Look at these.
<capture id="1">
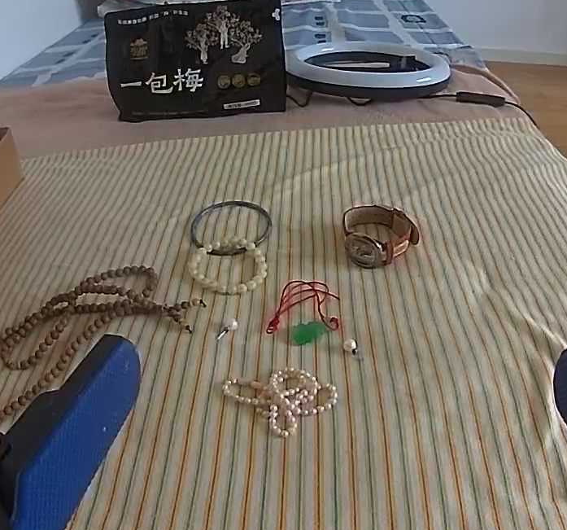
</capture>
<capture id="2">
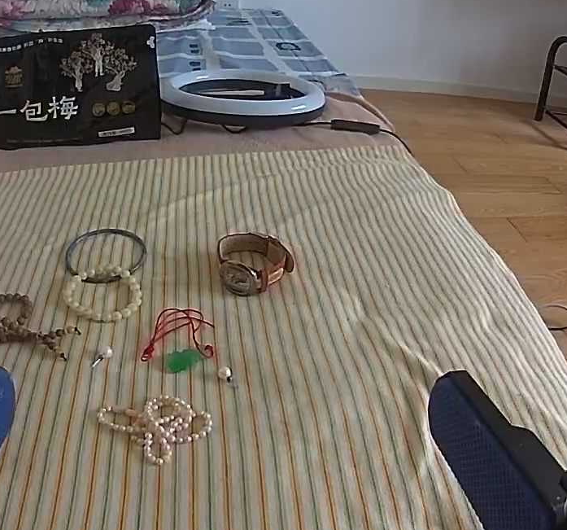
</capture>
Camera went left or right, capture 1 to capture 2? right
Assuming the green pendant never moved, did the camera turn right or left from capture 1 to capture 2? right
